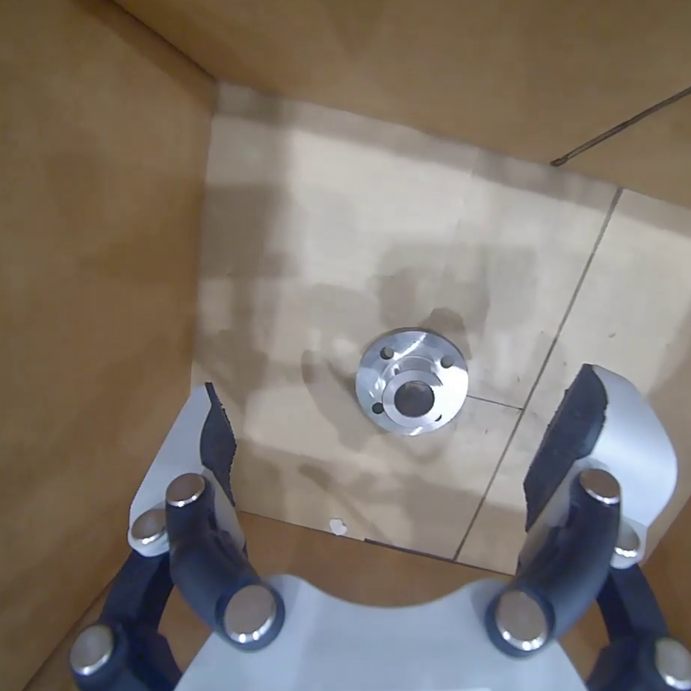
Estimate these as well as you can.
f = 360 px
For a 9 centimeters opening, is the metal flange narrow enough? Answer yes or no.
Yes.
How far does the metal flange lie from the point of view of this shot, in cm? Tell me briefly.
It's about 18 centimeters away.
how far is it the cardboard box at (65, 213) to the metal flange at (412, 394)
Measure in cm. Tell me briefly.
approx 14 centimeters
